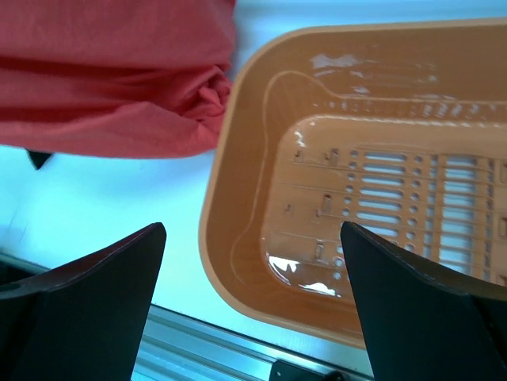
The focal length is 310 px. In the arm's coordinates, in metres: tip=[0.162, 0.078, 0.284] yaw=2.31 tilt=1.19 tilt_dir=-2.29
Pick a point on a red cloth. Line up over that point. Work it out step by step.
Red cloth: pixel (113, 78)
Where the gripper would land: (311, 266)
Offset right in the image ≈ -0.179 m
Offset up in the image ≈ 0.189 m
Image right, in the arm's axes = (cos(yaw), sin(yaw)) = (cos(2.31), sin(2.31)) = (-0.674, 0.739)
Image up, in the arm's axes = (-sin(yaw), cos(yaw)) = (-0.739, -0.674)
Move = offset right × image right + offset up × image up = -0.179 × (-0.674, 0.739) + 0.189 × (-0.739, -0.674) = (-0.019, -0.260) m
Target = tip + move = (0.162, 0.078) + (-0.019, -0.260) = (0.143, -0.182) m
Distance to move = √((-0.019)² + (-0.260)²) = 0.261 m
Lined up already (within 0.02 m)? 0.261 ≥ 0.02, so no
